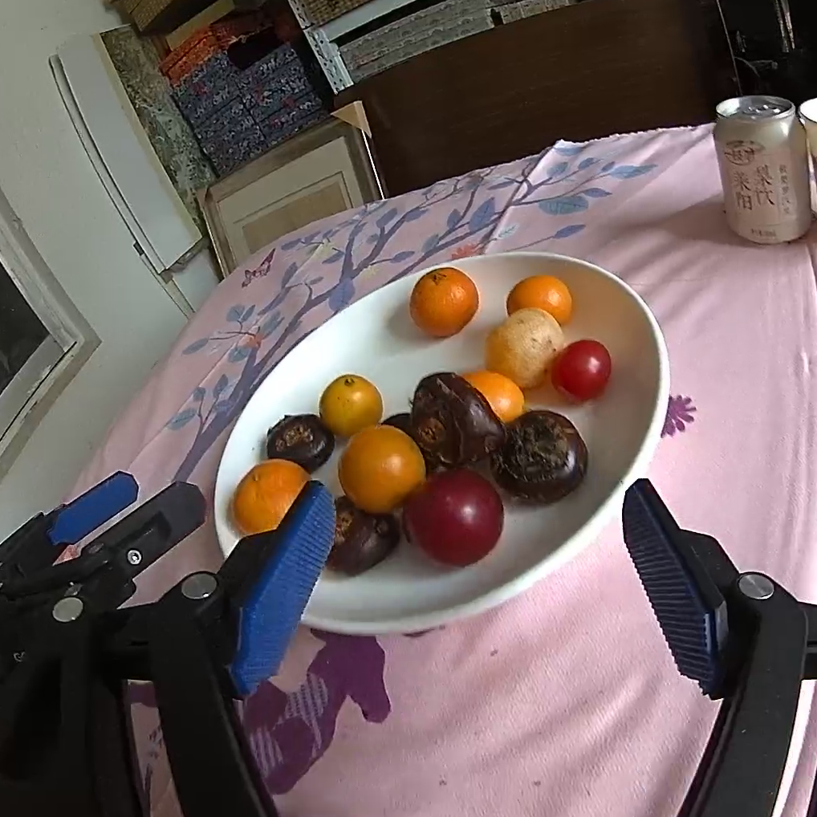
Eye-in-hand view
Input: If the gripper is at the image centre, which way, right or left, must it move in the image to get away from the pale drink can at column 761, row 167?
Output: left
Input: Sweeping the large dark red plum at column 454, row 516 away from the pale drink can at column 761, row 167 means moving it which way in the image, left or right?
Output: left
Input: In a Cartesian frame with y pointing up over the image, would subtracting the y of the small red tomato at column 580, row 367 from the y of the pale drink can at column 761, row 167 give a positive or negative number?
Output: positive
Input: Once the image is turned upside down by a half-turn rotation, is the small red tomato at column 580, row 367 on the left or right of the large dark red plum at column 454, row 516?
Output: left
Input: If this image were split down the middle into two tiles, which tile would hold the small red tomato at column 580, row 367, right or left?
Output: right
